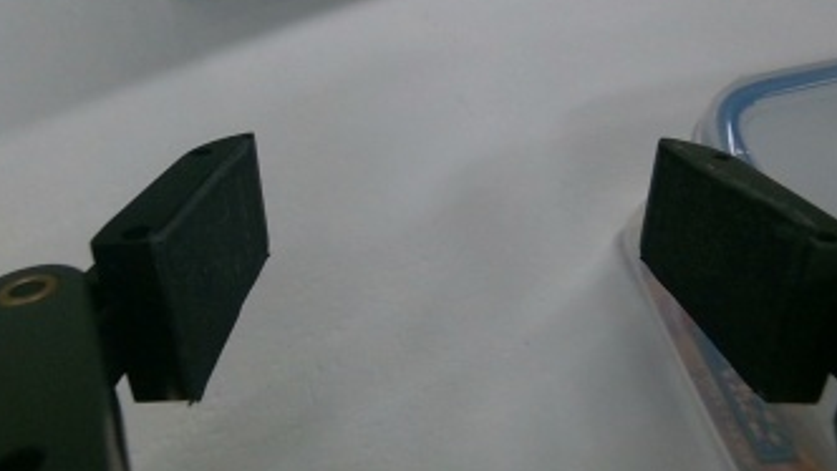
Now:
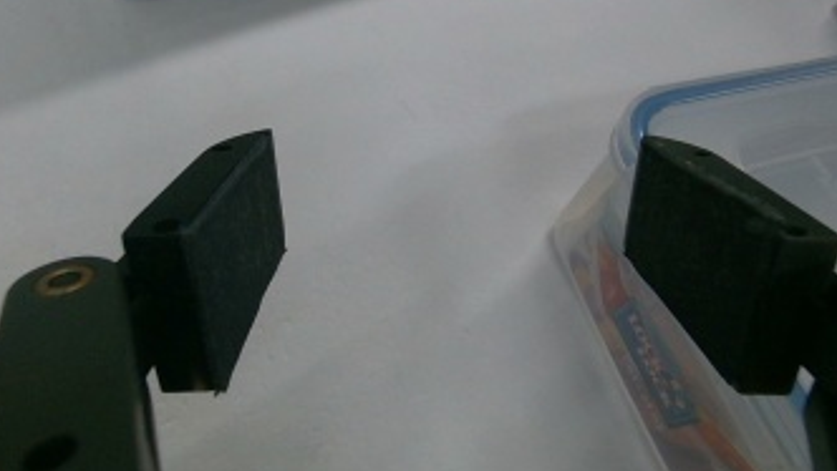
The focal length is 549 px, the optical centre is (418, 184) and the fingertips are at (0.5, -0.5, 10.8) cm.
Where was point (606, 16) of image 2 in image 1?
out of view
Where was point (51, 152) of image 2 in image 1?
[104, 153]
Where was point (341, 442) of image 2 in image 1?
[392, 460]
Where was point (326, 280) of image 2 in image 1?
[377, 286]
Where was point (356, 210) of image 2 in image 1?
[406, 211]
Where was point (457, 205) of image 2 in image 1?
[516, 206]
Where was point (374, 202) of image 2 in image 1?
[425, 203]
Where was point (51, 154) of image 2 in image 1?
[104, 156]
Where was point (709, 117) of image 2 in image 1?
[815, 108]
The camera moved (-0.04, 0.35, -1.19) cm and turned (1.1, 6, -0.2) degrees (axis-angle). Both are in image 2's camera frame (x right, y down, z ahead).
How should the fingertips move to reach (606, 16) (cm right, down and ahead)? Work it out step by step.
Same point in image 1: out of view, so can't triangulate
Depth by eye ~ 27.6 cm
Right of the camera = (x - centre x) * depth / focal length = (606 - 418) * 27.6 / 549 = 9.5 cm
Down from the camera = (y - centre y) * depth / focal length = (16 - 184) * 27.6 / 549 = -8.4 cm
From the fingertips = (right, down, depth) - fingertips = (9.5, -8.4, 27.6) - (0.5, -0.5, 10.8) = (9.0, -7.9, 16.8) cm
Between the fingers? no
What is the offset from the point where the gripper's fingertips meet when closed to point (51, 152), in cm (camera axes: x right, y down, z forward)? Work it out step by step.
Same point in image 1: (104, 153)
Lens distortion: small
Corrected for the turn = (104, 153) rotated by (-1.1, -6, 0.2) degrees = (23, 161)
Disparity in x = 23 - 51 = -28 px
Pixels from centre = 23 - 418 = -395 px
Depth = (focal length * move right - pixels from centre * move ahead) / disparity = (549 * (-0.04) - (-395) * (-1.19)) / (-28) = (-21.96 - 470.05) / (-28) = -492.01 / (-28) = 17.6 cm
Right of the camera = (x - centre x) * depth / focal length = (51 - 418) * 17.6 / 549 = -11.8 cm
Down from the camera = (y - centre y) * depth / focal length = (152 - 184) * 17.6 / 549 = -1.0 cm
From the fingertips = (right, down, depth) - fingertips = (-11.8, -1.0, 17.6) - (0.5, -0.5, 10.8) = (-12.3, -0.5, 6.8) cm
Between the fingers? no
